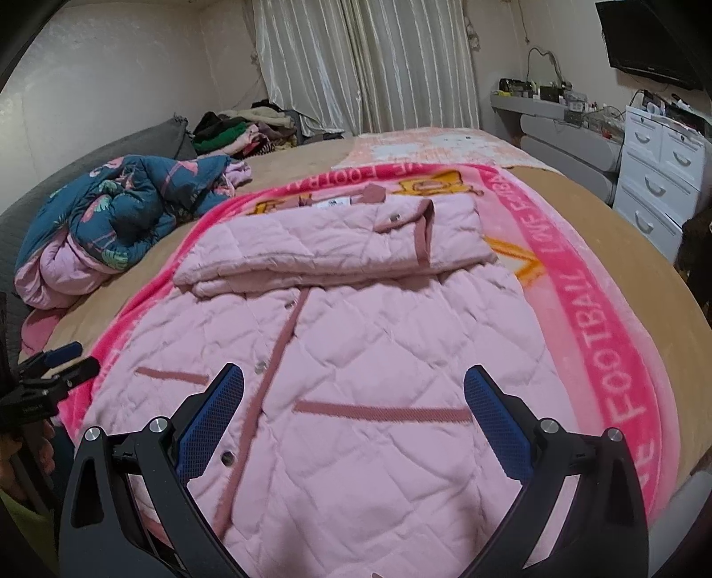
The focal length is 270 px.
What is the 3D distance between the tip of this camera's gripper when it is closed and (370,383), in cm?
9.9

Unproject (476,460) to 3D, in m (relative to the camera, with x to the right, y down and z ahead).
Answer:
(0.083, 0.115, 0.147)

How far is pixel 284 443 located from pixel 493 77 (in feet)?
10.53

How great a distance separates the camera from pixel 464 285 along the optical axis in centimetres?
29.2

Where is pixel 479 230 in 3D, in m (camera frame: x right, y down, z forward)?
(0.174, -0.085, 0.345)

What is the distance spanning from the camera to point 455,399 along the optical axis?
0.19 meters

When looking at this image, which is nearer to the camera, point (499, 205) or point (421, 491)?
point (421, 491)

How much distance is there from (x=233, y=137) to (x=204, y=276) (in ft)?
6.64

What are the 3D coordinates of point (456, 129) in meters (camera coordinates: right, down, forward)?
(0.635, -1.011, 1.391)

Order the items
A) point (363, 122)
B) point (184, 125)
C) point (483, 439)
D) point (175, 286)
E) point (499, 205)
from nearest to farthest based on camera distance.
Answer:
point (483, 439) < point (175, 286) < point (499, 205) < point (184, 125) < point (363, 122)

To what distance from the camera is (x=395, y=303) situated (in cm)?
29.5

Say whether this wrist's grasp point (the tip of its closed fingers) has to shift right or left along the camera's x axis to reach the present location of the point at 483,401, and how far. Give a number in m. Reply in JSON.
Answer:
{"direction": "right", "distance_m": 0.046}

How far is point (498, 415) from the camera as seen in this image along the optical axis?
0.07 m

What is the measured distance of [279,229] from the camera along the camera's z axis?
1.316 ft

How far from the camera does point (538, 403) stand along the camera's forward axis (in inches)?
6.46

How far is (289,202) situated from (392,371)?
0.47 m

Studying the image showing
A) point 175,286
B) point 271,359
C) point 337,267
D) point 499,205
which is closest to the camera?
point 271,359

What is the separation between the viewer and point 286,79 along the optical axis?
2073mm

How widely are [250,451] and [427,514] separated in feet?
0.47

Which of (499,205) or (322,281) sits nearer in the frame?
(322,281)

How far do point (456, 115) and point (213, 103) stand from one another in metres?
2.59

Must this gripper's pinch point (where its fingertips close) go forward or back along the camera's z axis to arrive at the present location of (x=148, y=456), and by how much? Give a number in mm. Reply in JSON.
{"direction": "back", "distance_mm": 82}

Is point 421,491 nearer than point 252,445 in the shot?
Yes

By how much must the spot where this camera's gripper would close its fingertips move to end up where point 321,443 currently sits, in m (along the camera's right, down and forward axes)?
(-0.026, 0.074, 0.048)

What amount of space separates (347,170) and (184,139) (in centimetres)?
189.8

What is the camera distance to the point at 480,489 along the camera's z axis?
0.426 feet

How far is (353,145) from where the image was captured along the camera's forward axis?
1302mm
